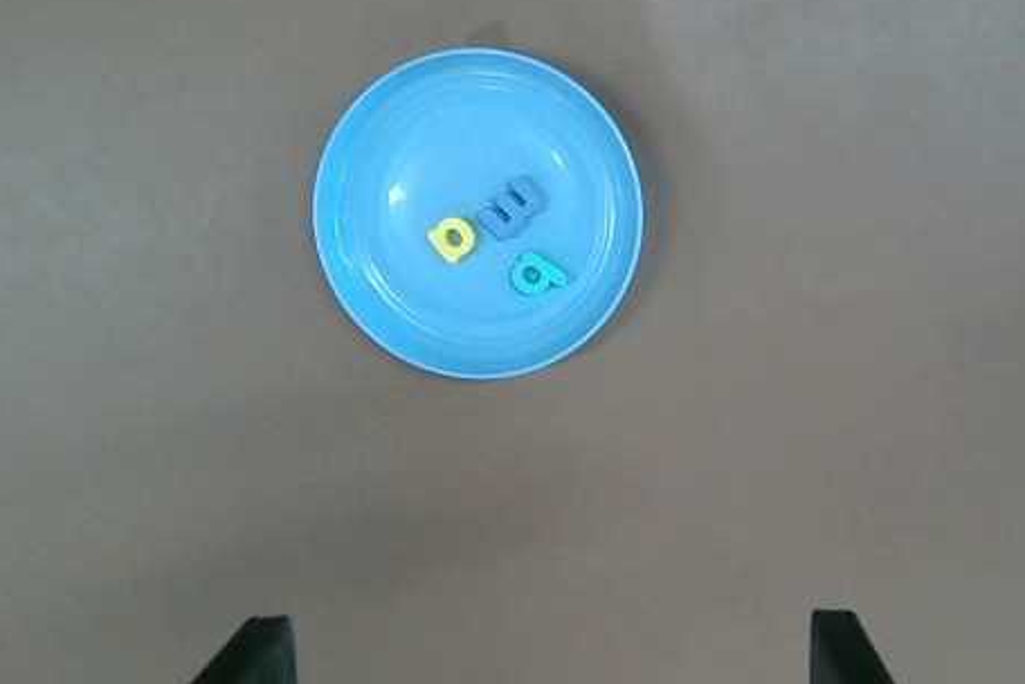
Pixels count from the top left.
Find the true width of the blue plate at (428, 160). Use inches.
8 inches
